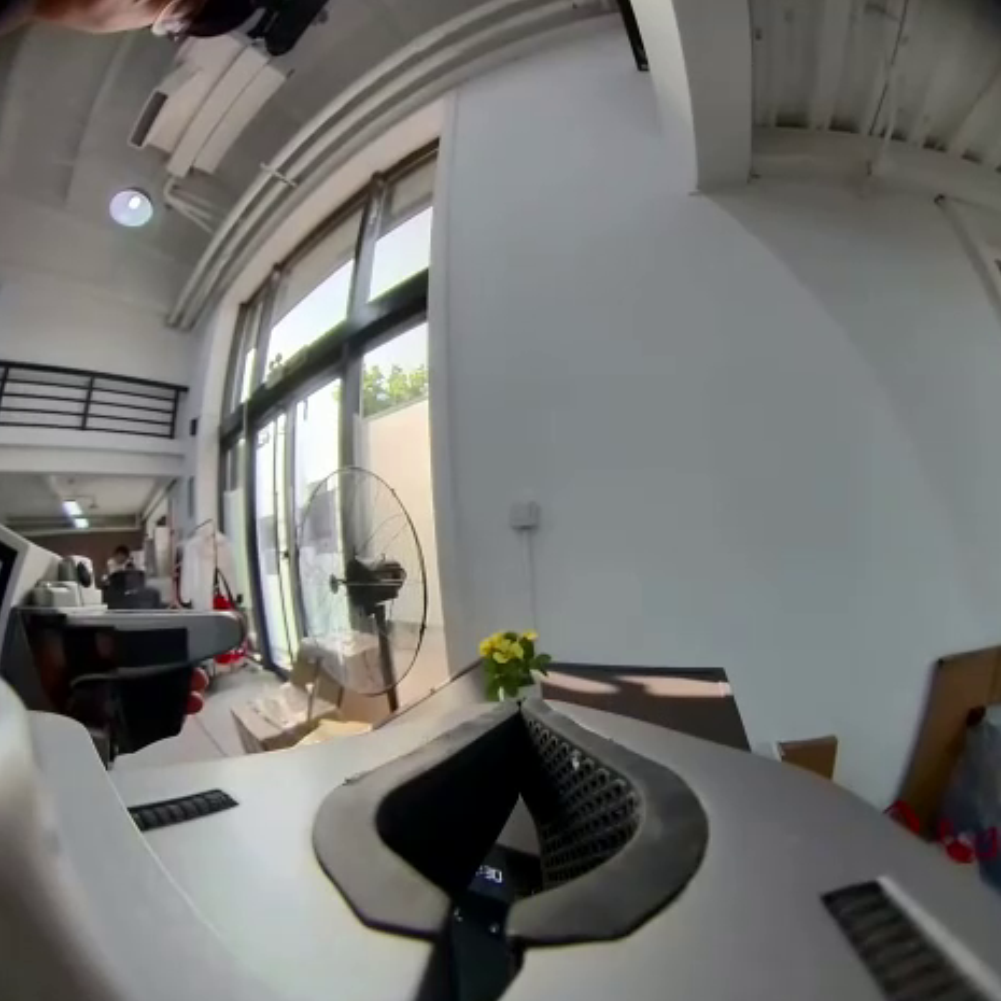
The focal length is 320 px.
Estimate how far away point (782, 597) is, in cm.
76.2
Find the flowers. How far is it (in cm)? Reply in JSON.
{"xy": [506, 661], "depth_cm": 50.1}
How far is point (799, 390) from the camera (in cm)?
70.3
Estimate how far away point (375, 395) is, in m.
1.844
